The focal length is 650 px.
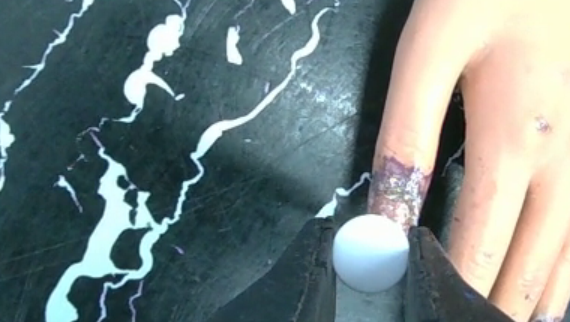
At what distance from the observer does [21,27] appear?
0.625 ft

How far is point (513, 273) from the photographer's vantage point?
0.190 meters

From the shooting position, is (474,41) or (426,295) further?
(474,41)

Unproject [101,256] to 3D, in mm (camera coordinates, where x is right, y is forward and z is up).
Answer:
(-53, 199, -28)

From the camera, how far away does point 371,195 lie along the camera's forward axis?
0.188m

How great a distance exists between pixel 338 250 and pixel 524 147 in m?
0.074

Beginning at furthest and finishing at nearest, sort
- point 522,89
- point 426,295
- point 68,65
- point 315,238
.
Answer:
point 68,65
point 522,89
point 315,238
point 426,295

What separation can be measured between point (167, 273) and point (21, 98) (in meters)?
0.064

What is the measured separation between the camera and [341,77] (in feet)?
0.662

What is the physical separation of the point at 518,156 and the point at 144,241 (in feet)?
0.367

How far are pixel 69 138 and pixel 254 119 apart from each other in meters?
0.052

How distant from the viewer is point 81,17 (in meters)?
0.192

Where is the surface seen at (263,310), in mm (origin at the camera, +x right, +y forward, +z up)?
(-3, 95, -22)

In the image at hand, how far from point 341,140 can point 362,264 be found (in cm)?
8.1

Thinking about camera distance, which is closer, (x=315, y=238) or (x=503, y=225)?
(x=315, y=238)

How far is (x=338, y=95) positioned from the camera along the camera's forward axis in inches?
7.96

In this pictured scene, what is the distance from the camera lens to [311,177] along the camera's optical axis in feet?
0.668

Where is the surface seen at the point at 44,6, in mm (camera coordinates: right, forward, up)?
(-66, 191, 43)

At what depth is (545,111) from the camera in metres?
0.170

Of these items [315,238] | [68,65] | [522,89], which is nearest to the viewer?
[315,238]

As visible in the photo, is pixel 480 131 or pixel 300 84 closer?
pixel 480 131

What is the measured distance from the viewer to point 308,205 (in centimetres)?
20.4

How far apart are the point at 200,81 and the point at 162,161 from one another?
0.026m
